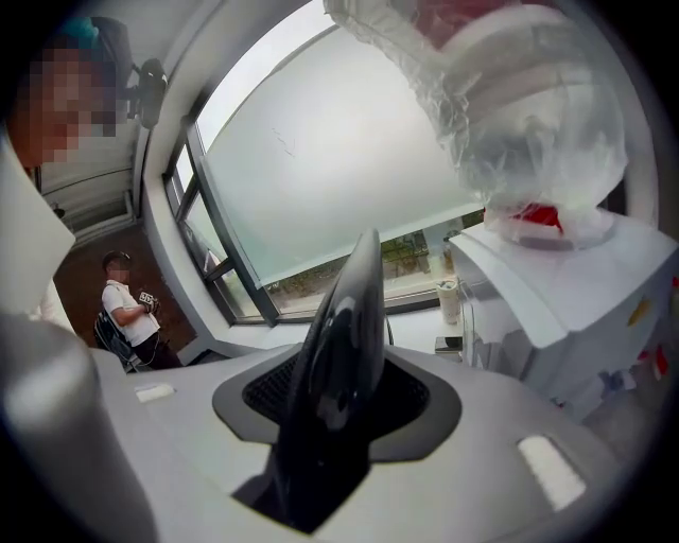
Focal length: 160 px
distance camera the point at <301, 225>
Reply in plain English.
In this image, the depth of the point at <301, 225> is roughly 35.2 inches.
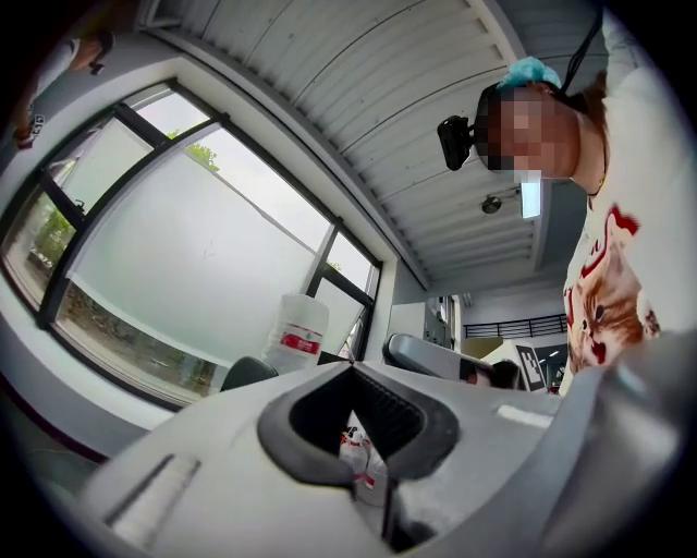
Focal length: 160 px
distance camera the point at <300, 241>
Reply in plain English.
In this image, the depth of the point at <300, 241> is roughly 57.9 inches.
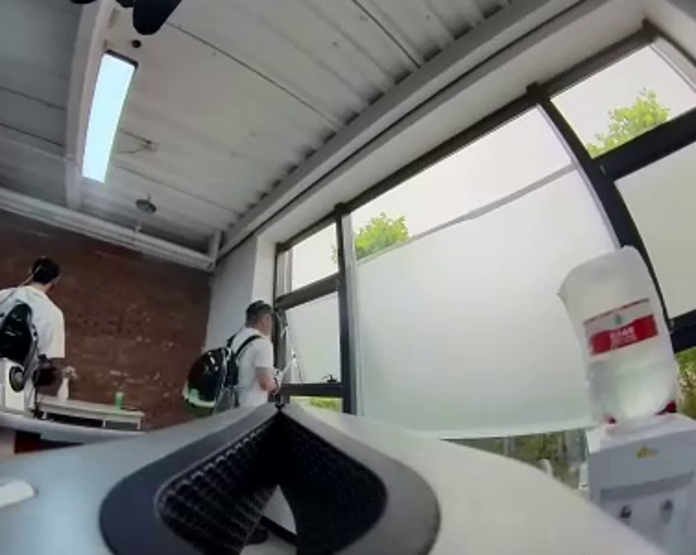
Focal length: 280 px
distance camera the point at <357, 129>
Reply in plain English.
In this image, the depth of the point at <357, 129> is roughly 71.3 inches.
